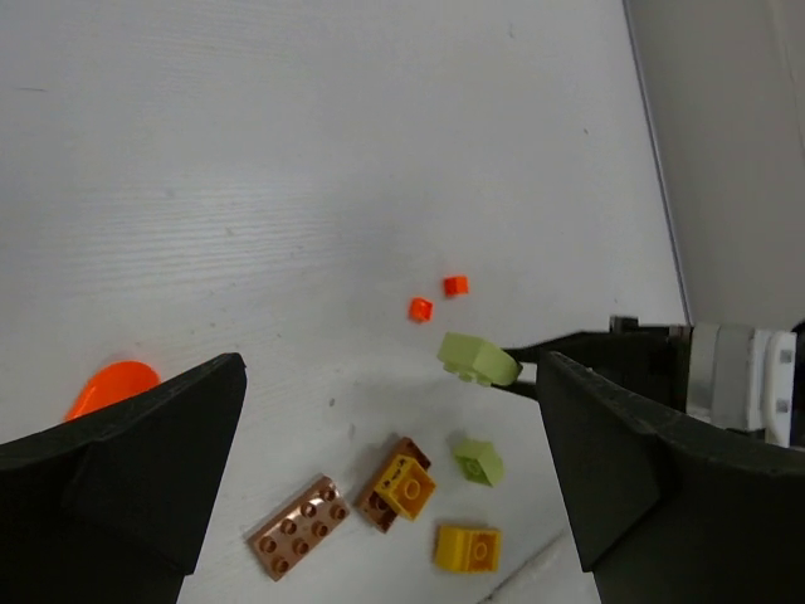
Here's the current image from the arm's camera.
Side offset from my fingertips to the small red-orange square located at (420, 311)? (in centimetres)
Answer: right 1.8
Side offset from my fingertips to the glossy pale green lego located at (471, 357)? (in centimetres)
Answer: right 4.6
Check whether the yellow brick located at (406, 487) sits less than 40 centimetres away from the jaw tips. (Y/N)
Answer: Y.
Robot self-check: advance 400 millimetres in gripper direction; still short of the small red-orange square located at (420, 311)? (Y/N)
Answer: N.
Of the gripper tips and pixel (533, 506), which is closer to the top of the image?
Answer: The gripper tips.
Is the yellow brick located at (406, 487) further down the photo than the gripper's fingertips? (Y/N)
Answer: Y.
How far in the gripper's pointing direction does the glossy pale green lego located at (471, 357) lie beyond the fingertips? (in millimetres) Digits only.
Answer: 85
